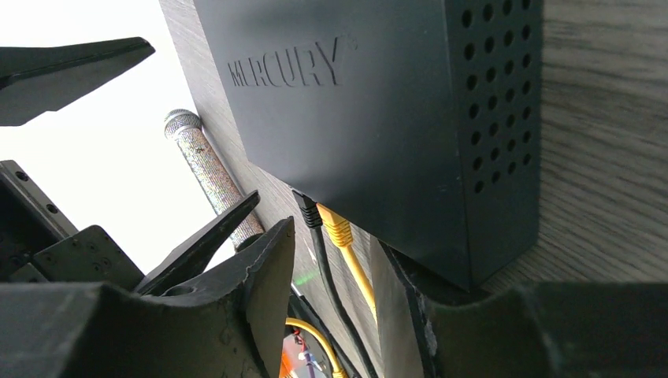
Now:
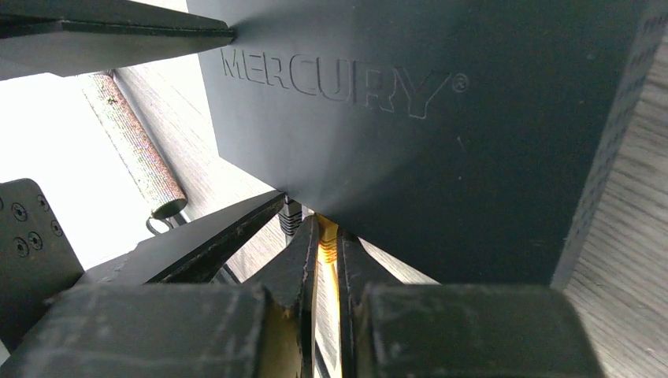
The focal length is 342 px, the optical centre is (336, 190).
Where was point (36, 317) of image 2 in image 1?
on the gripper
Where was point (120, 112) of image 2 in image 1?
[206, 158]
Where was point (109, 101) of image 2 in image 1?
[197, 151]
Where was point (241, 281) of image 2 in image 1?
[317, 312]
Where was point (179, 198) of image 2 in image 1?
[258, 233]
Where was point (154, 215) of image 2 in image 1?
[237, 249]
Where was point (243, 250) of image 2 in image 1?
[314, 282]
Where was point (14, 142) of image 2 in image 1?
[135, 192]
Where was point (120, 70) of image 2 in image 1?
[205, 122]
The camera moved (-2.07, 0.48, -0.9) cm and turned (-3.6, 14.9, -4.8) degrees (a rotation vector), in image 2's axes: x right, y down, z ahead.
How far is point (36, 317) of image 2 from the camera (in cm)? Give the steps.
In image 1: it moves with the camera, so can't triangulate
Depth ≈ 3.2 cm
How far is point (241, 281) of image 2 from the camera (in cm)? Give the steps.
In image 1: (317, 312)
Lens distortion: small
Without the rotation = (317, 312) rotated by (3.6, -14.9, 4.8) degrees = (216, 288)
Disparity in x = 216 − 241 = -25 px
Pixels from centre = 216 − 336 = -120 px
Depth = (focal length × move right − pixels from centre × move ahead) / disparity = (342 × (-2.07) − (-120) × (-0.9)) / (-25) = (-707.94 − 108) / (-25) = -815.94 / (-25) = 32.6 cm
